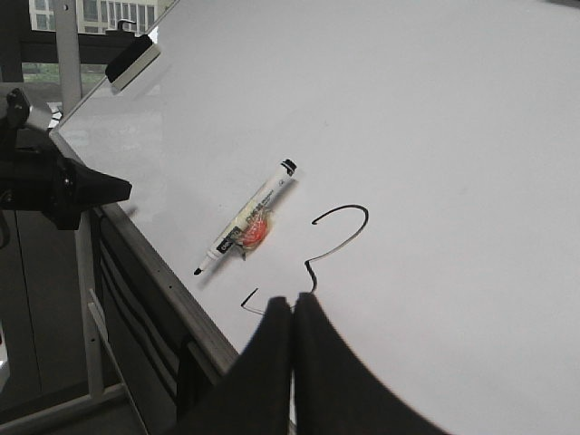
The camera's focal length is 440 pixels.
Prompt: Tell me the distance from the viewpoint to the board eraser at (132, 59). Answer in inches.
Response: About 31.8 inches.

Prompt: Work out which of the point at (232, 138) and the pen at (246, 220) is closer to the camera.
Response: The nearer one is the pen at (246, 220).

Prompt: what depth is the digit at (366, 216) at
Answer in inches.
Response: I'd say 14.2 inches.

Prompt: Can you tell how far the point at (297, 53) is from the camera (inches)?
Response: I'd say 22.1 inches.

